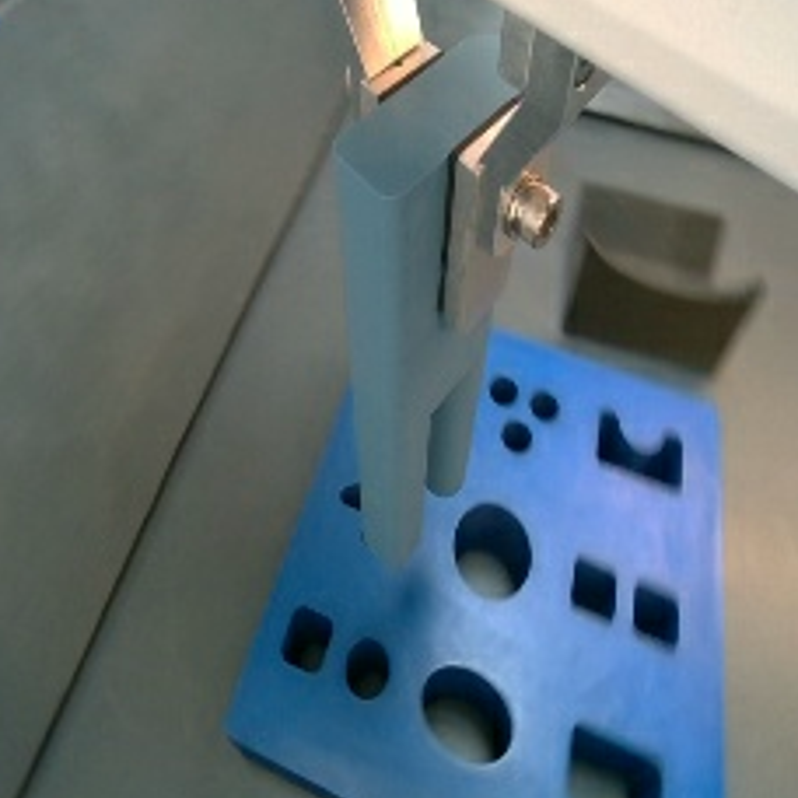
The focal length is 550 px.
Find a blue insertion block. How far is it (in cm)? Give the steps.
Pixel: (551, 635)
Edges: (281, 574), (719, 574)
Size in the image = 719 - 281 = 438 px
Physical size ~ 23.8 cm
Depth = focal length * physical size / size in the image = 550 * 23.8 / 438 = 29.9 cm
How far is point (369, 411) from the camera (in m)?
0.166
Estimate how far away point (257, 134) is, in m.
0.473
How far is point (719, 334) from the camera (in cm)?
39.4
